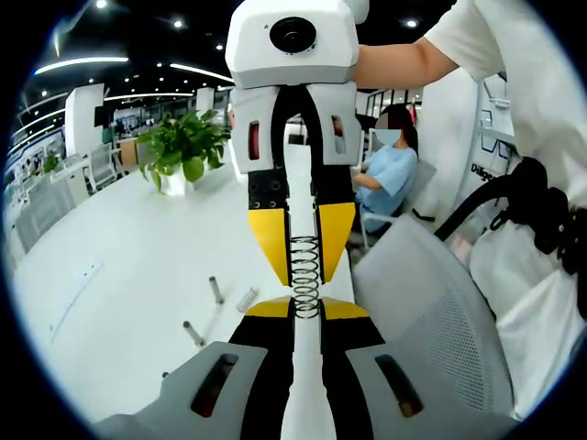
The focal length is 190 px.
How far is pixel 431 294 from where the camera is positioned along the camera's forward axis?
0.214 metres

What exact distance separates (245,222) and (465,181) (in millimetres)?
2198

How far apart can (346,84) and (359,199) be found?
1.068 meters

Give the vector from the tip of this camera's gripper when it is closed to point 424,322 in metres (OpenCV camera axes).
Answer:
(0.165, 0.089, 0.085)

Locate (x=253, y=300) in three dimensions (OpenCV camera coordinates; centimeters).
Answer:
(-8.2, 14.2, 29.7)

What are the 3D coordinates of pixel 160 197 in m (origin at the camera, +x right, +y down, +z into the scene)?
(-0.519, -0.065, 0.570)

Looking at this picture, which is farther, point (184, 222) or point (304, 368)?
point (184, 222)

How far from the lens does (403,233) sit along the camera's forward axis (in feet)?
0.983

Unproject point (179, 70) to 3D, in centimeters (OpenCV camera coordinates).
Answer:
(-331.3, -390.9, 331.8)

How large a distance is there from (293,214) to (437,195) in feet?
7.796

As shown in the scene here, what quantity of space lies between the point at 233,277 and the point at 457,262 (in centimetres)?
36.8

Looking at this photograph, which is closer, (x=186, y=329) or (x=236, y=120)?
(x=236, y=120)

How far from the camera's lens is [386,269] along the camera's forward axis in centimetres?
31.0

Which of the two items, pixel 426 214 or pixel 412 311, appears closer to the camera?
pixel 412 311

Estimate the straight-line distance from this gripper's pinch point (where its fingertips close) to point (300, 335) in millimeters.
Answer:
179

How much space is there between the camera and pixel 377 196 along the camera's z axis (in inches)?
40.00

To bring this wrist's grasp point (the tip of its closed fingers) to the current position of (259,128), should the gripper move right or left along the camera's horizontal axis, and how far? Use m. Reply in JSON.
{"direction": "left", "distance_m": 0.030}

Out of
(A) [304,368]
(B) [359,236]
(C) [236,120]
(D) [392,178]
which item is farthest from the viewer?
(B) [359,236]

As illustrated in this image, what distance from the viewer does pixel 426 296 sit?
22.1 centimetres

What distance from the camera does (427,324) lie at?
0.634 feet

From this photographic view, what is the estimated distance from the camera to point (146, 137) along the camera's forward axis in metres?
0.505

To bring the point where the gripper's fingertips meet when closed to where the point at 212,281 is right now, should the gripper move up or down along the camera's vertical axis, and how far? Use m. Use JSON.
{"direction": "down", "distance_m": 0.039}

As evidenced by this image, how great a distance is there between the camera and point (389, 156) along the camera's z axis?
0.972 meters

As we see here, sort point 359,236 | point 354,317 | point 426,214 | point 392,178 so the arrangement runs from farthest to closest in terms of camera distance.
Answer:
point 426,214, point 359,236, point 392,178, point 354,317

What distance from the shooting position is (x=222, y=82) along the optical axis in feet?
15.263

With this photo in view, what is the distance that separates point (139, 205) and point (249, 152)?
0.669 metres

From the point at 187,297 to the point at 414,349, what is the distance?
0.363 metres
